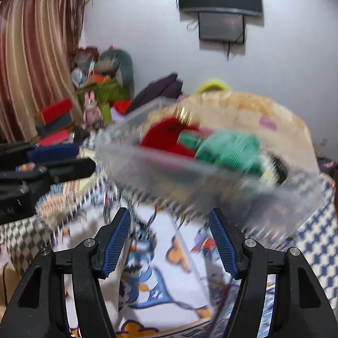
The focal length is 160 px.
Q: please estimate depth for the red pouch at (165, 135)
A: around 0.183 m
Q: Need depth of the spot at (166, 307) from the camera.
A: around 0.101 m
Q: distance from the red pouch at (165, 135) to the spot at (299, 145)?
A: around 0.633 m
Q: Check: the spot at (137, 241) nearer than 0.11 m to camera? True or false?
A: false
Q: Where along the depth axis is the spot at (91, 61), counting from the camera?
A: around 1.384 m
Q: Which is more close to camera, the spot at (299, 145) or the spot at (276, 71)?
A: the spot at (299, 145)
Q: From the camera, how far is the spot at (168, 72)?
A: around 1.419 m
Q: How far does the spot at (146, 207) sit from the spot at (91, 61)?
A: around 1.950 m
